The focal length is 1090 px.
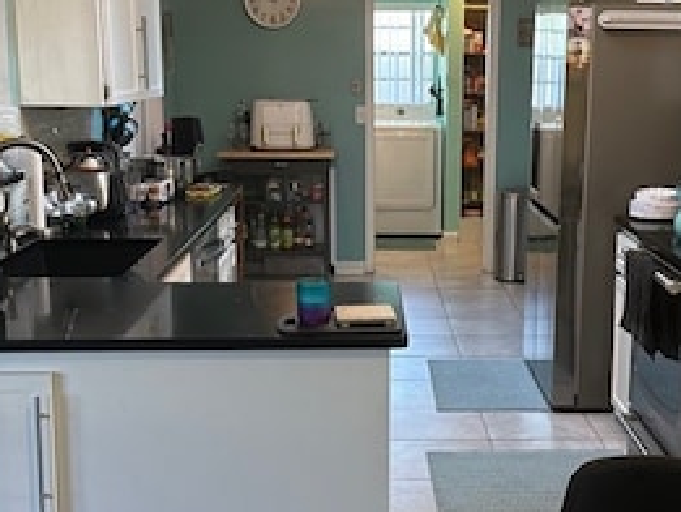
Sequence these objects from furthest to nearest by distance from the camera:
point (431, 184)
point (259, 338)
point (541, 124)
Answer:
point (431, 184)
point (541, 124)
point (259, 338)

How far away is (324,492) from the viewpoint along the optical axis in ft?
8.80

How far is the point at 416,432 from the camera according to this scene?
186 inches

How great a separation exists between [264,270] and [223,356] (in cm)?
509

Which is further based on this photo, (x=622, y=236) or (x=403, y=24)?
(x=403, y=24)

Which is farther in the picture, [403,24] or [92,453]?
[403,24]

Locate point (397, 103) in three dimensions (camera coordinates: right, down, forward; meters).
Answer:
(0.53, -1.39, 9.92)

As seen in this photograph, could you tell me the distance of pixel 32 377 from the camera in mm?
2630

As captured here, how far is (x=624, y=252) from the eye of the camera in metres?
4.44

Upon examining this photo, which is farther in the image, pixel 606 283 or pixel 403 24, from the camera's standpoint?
pixel 403 24

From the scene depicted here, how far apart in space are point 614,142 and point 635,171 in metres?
0.16

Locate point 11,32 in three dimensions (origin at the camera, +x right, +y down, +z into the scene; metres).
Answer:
(-1.19, -0.81, 4.09)

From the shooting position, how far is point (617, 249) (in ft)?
15.3

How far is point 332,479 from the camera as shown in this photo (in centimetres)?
268

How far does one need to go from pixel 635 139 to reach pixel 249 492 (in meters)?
2.65

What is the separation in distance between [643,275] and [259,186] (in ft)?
13.7

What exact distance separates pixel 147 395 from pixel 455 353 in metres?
3.46

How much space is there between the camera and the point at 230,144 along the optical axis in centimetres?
809

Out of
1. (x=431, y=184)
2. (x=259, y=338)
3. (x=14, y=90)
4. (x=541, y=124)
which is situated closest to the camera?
(x=259, y=338)

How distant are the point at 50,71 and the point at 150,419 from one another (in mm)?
1908

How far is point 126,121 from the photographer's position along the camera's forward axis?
5236 millimetres

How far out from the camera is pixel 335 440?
2663mm

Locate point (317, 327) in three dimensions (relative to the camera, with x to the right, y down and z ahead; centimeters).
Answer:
(-5, 17, 266)
